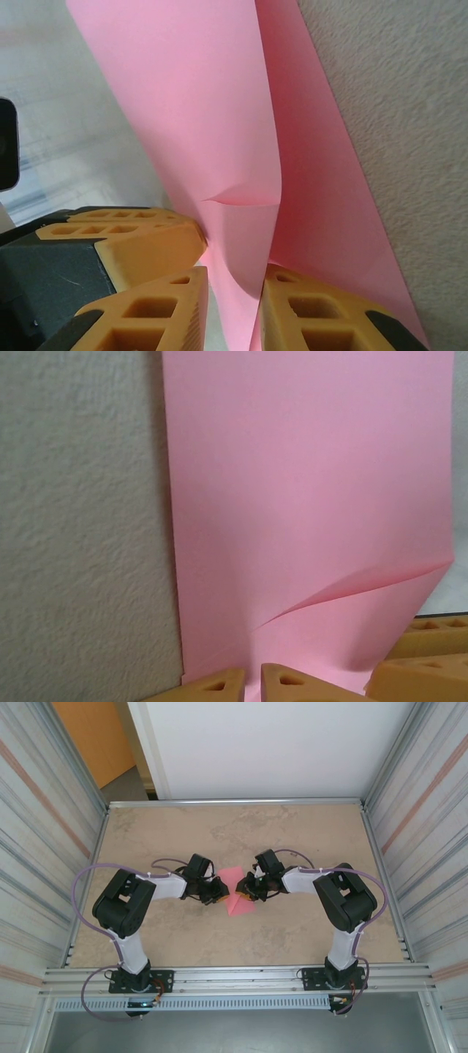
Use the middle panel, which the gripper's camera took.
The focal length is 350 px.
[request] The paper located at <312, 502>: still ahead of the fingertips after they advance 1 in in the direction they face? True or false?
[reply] False
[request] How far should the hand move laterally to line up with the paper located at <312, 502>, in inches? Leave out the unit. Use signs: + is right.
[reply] +0.6
